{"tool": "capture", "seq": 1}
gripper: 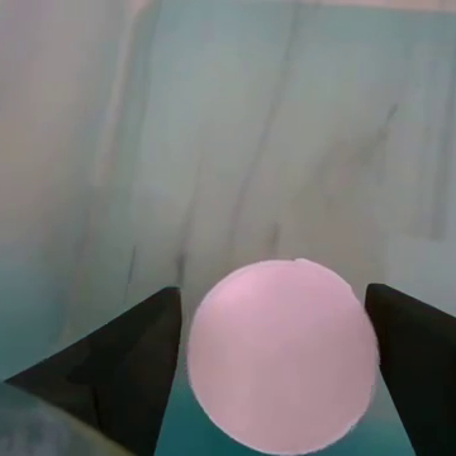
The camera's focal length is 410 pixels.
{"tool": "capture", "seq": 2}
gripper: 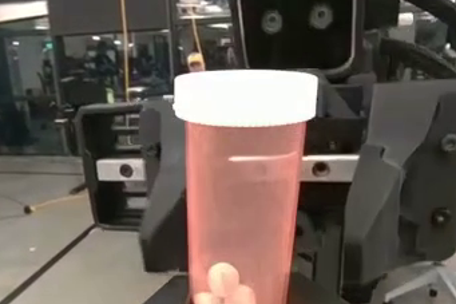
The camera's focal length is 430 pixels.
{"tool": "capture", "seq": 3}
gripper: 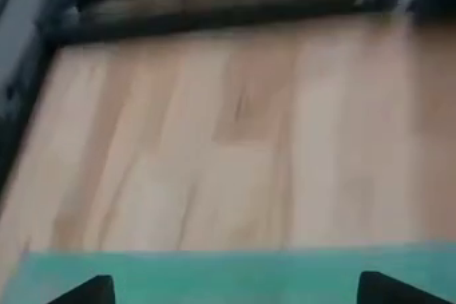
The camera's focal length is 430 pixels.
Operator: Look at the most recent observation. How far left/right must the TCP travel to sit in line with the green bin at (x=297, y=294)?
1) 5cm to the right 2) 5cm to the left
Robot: 1)
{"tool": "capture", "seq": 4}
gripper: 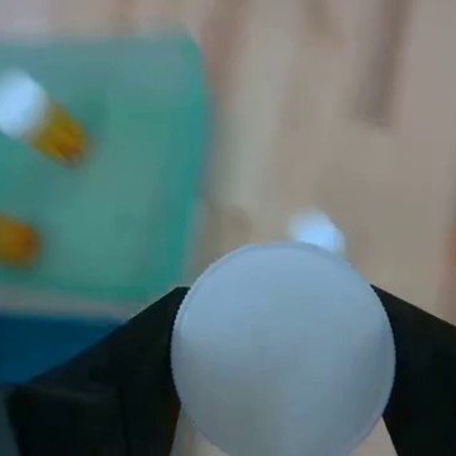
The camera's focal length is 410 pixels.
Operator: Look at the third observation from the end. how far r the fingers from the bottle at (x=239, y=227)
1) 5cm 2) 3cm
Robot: 2)
